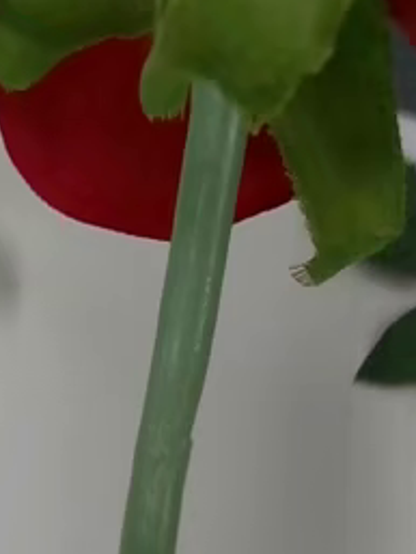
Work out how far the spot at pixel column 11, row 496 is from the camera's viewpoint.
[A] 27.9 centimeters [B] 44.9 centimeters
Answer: A
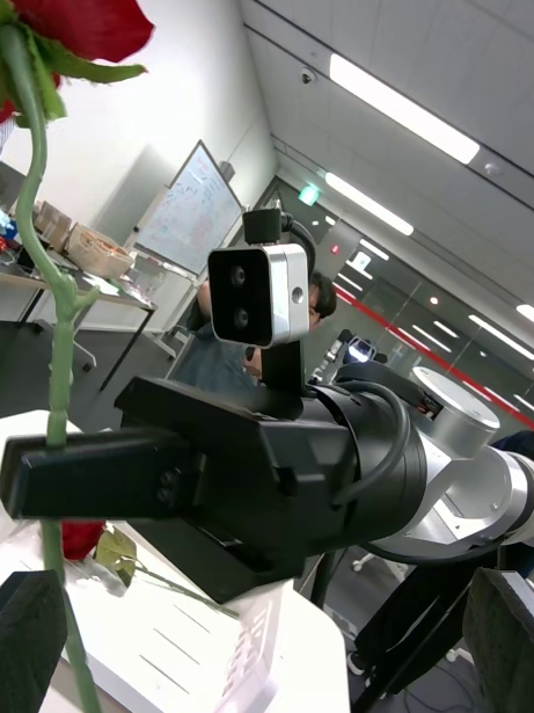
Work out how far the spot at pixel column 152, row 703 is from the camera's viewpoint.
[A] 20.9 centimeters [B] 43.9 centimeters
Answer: B
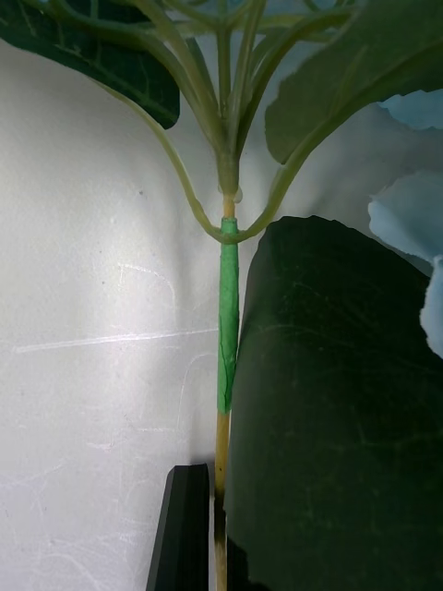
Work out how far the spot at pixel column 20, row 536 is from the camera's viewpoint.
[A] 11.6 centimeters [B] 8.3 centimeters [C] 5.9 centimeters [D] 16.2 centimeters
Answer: A
